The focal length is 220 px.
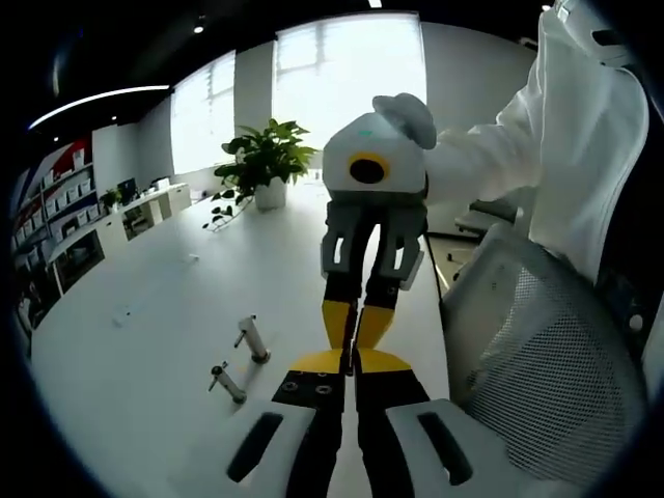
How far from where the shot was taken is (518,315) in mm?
197

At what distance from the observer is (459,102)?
67.14 inches

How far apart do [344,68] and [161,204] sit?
312.1 cm

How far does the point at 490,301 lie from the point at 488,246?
0.256ft

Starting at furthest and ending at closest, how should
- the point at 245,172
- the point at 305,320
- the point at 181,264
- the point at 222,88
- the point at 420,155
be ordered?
the point at 222,88, the point at 245,172, the point at 181,264, the point at 305,320, the point at 420,155

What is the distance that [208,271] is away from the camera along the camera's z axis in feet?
1.418

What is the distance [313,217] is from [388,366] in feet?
2.201

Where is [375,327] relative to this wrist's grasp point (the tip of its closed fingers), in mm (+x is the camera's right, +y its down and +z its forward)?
(16, -9, 26)

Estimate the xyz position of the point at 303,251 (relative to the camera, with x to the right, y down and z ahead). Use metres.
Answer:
(-0.099, -0.004, 0.511)

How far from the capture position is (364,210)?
176 millimetres

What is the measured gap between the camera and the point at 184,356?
0.230 m

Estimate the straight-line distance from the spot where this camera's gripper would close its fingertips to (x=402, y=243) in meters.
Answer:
0.090

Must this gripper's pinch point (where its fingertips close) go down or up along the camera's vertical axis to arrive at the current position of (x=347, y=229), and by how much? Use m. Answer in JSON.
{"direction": "up", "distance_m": 0.077}

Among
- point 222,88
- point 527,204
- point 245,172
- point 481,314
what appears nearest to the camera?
point 481,314

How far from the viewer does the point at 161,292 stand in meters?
0.355

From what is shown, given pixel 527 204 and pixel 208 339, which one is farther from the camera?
pixel 527 204

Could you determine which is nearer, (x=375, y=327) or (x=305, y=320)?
(x=375, y=327)

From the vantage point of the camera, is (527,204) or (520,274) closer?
(520,274)

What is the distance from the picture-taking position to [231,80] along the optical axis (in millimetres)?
2135

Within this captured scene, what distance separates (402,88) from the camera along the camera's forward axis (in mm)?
1860

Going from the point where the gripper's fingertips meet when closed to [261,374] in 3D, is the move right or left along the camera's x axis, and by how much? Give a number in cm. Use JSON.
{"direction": "left", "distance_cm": 10.7}

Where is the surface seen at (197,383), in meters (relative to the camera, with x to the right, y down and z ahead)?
(-0.191, 0.167, 0.198)

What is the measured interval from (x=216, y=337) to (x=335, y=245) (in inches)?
9.84

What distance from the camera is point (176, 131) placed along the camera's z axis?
8.698 feet

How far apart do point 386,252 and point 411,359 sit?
0.172 metres

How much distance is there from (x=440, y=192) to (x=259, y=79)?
3.044 metres

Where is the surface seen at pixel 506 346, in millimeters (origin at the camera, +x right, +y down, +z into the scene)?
(196, 113, 197)
